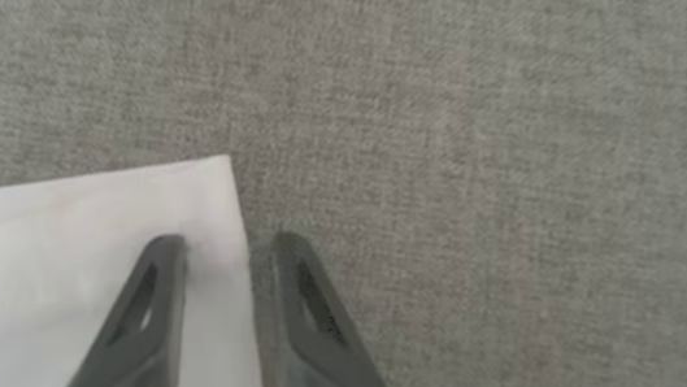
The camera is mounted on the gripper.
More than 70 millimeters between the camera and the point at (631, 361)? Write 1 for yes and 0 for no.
1
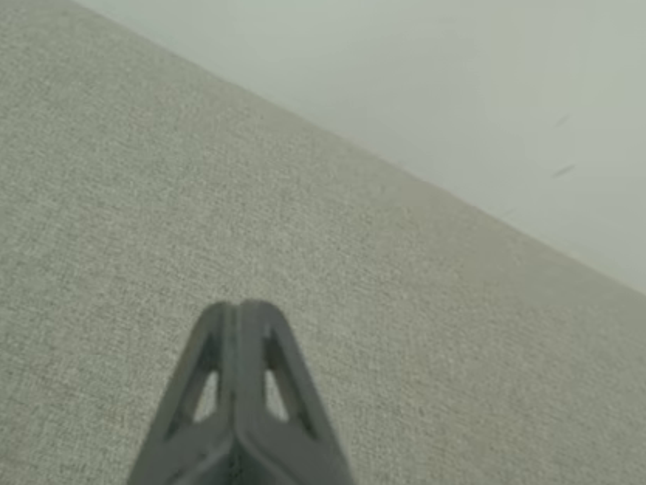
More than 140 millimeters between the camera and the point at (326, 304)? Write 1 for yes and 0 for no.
1
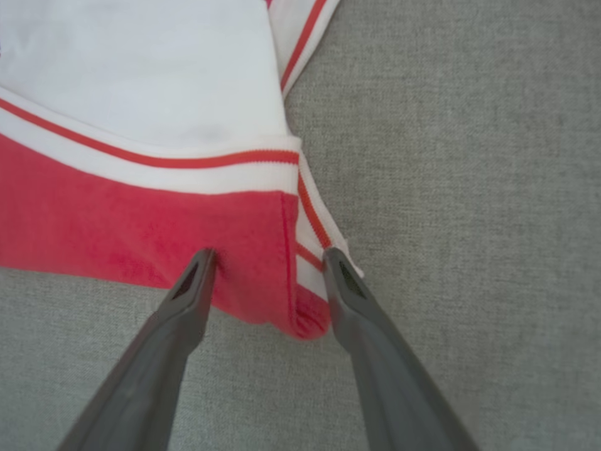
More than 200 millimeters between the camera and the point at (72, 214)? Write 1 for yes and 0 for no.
0
